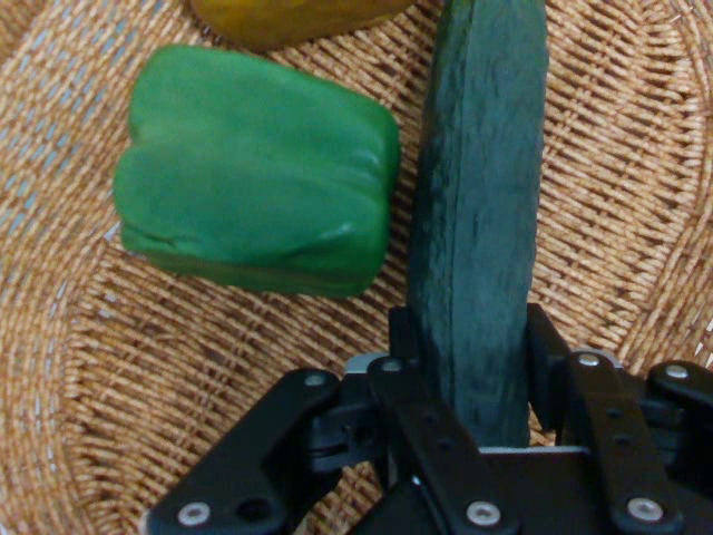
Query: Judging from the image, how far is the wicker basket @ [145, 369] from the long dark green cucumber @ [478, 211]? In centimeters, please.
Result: Around 13.2 cm, point to point.
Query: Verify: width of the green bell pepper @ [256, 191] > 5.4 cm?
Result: Yes.
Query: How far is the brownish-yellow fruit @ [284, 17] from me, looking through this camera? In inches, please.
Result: The depth is 9.1 in.
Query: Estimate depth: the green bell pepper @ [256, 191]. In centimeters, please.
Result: The green bell pepper @ [256, 191] sits about 18.9 cm away.
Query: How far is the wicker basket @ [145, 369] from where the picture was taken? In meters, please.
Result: Around 0.236 m.
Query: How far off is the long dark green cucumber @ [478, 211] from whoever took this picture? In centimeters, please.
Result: It's roughly 17.6 cm from the lens.
